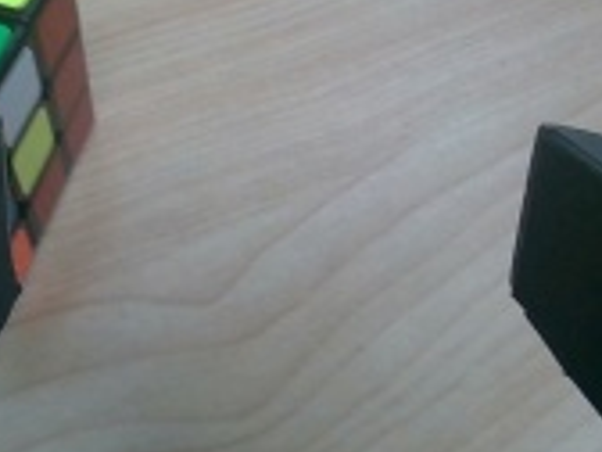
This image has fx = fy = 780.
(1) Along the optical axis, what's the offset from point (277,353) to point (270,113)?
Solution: roughly 2.6 cm
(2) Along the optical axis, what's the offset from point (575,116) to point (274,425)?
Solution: roughly -4.5 cm
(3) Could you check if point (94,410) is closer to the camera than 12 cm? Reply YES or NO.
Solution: NO
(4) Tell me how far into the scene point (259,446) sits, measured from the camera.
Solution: roughly 15.8 cm
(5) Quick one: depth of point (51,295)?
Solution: roughly 16.5 cm
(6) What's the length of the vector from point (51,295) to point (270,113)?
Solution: roughly 7.0 cm
